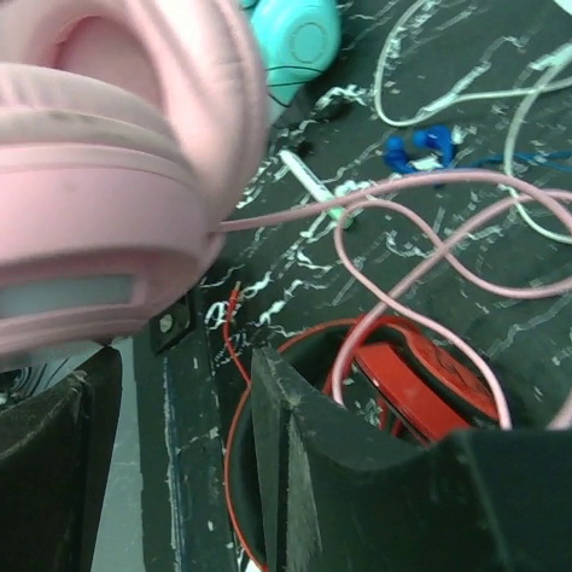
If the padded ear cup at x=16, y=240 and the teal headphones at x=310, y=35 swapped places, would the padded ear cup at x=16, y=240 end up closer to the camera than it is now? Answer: no
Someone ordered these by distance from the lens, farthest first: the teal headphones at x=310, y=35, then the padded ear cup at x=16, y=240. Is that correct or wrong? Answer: correct
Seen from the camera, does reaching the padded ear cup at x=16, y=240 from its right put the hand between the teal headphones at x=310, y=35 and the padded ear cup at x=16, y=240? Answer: yes
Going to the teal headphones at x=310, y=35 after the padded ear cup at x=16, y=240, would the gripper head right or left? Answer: right
